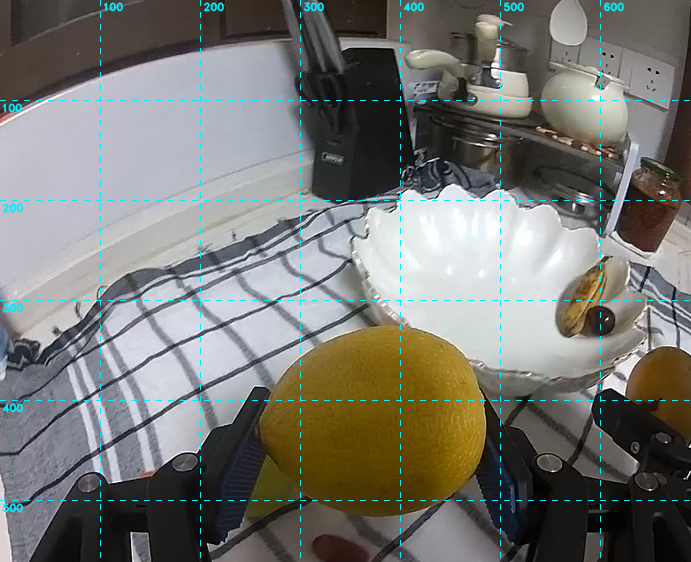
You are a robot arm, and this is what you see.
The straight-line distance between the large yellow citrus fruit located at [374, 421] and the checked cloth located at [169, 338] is 301 mm.
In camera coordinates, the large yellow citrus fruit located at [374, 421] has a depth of 74 mm.
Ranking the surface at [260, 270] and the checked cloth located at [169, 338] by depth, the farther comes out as the surface at [260, 270].
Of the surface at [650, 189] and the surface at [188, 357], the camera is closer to the surface at [188, 357].
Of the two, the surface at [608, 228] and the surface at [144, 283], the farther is the surface at [608, 228].
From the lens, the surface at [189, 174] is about 442 mm away.
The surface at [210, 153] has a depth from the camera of 449 mm.
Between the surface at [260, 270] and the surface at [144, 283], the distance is 142 mm.
